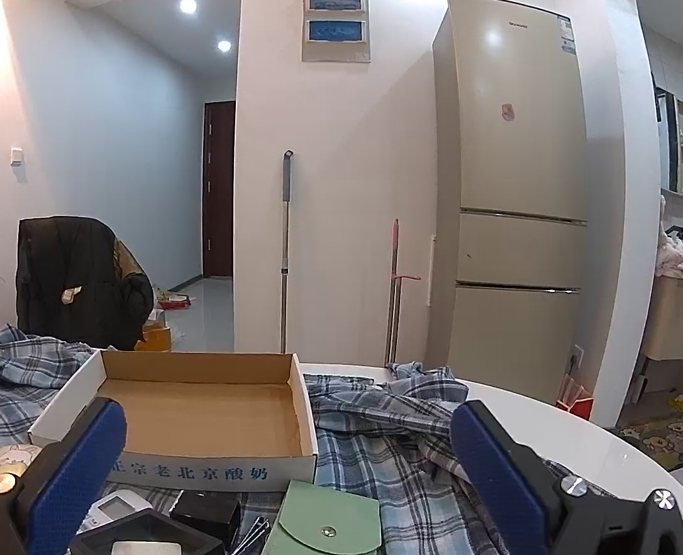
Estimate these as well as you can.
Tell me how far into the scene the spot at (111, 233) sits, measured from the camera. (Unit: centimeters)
roughly 142 cm
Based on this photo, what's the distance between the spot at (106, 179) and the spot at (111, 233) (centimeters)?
roughly 141 cm
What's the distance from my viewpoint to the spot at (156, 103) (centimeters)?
roughly 308 cm
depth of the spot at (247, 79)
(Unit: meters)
roughly 1.65 m
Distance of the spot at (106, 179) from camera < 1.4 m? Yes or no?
no
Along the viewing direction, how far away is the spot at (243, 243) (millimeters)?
roughly 1780 mm
